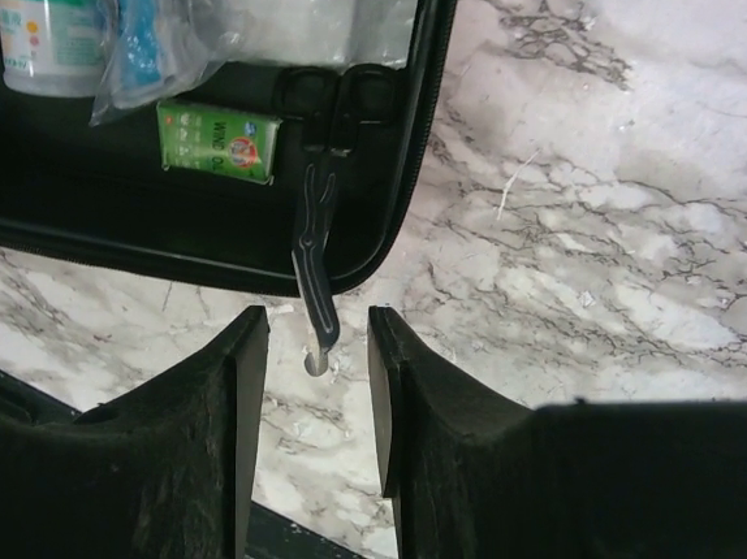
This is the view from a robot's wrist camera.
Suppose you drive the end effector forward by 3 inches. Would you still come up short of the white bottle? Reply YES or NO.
YES.
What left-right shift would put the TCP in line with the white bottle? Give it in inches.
left by 4.6
